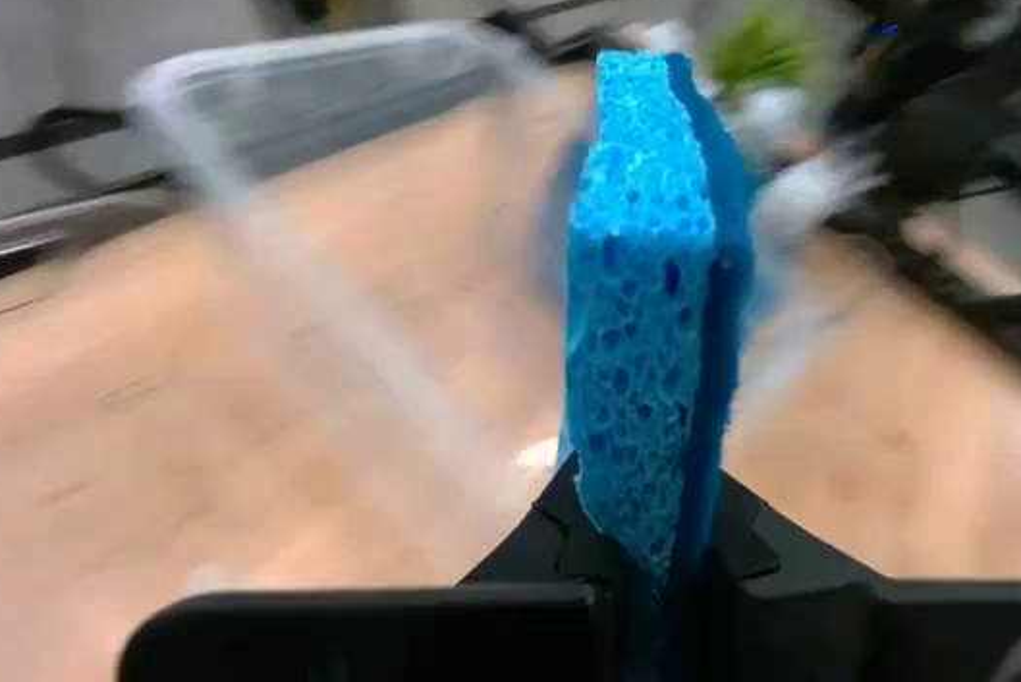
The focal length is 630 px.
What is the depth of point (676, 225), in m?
0.062
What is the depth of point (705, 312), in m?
0.063
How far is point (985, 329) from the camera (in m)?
0.625
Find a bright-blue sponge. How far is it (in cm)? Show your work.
Position in the image: (659, 238)
Edge pixels: (568, 320), (740, 323)
Span in the image = √((740 - 568)² + (323 - 320)²) = 172 px
Actual span ≈ 1.8 cm
Depth = focal length · actual span / span in the image = 630 · 1.8 / 172 = 6.6 cm
